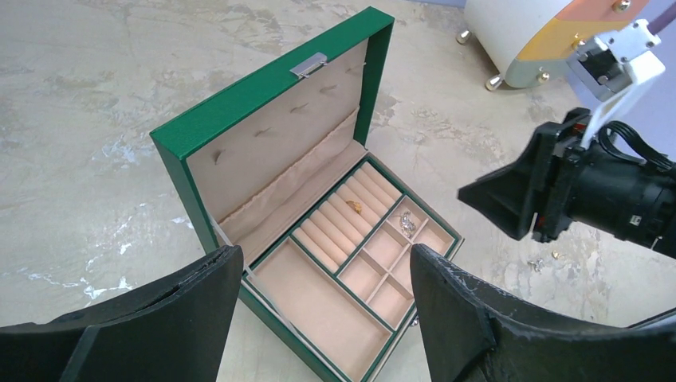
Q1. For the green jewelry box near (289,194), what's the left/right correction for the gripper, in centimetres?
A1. left by 4.9 cm

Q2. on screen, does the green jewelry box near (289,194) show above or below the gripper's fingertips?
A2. above

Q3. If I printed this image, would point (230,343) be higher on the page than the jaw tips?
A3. no

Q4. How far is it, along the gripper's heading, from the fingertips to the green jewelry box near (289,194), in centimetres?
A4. around 16.5 cm

